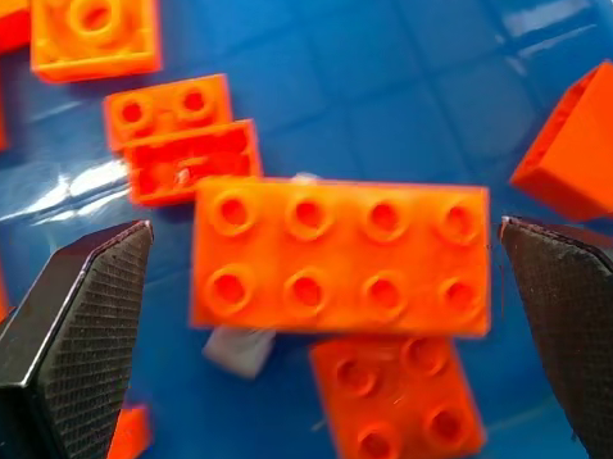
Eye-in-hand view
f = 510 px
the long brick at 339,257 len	6.1 cm.
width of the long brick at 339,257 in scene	3.0 cm.
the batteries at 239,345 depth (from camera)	11.3 cm.
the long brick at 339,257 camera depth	10.3 cm.
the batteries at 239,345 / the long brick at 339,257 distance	3.1 cm.
